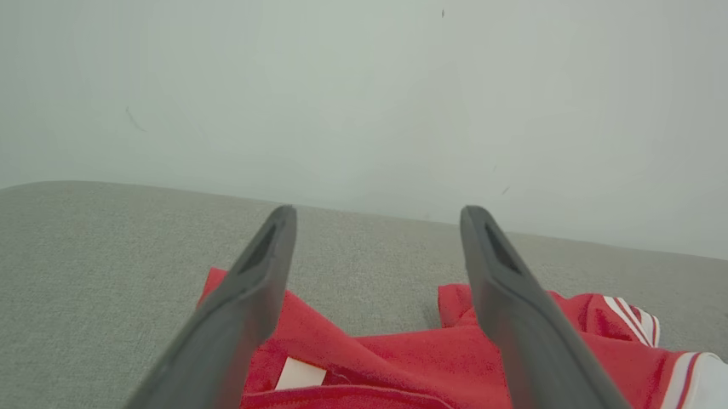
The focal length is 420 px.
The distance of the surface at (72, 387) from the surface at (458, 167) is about 20.9 inches.
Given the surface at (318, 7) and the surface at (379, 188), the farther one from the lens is the surface at (379, 188).
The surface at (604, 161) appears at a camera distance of 25.9 inches.
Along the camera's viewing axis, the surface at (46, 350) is 9.9 inches out.
